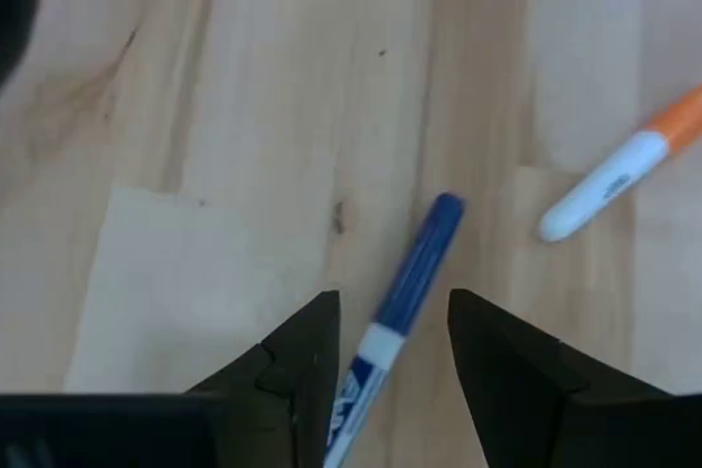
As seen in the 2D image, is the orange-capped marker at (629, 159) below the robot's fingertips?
no
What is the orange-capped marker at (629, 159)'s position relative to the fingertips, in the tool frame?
7.7cm right, 3.3cm up and 3.9cm forward
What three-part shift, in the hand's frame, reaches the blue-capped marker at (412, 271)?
0.5cm right, 0.4cm up and 1.7cm forward
